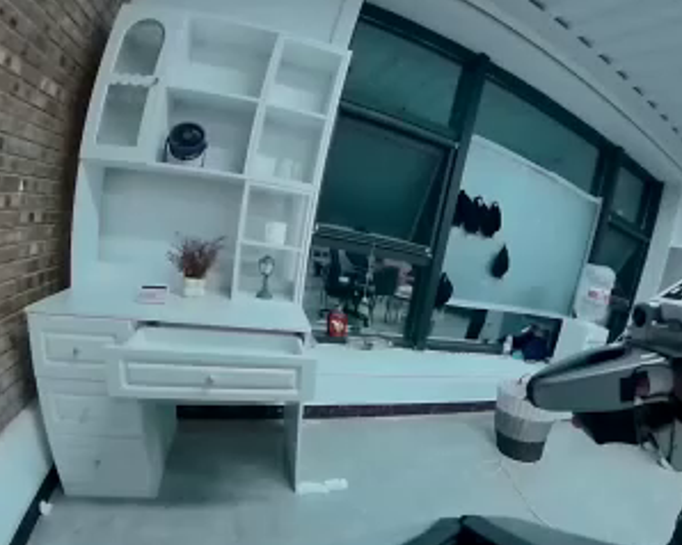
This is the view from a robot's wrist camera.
point <136, 365> camera range ... 3.0 feet
point <552, 133> camera range ... 8.6 feet
point <454, 429> camera range ... 6.7 feet
point <619, 262> camera range ... 9.6 feet
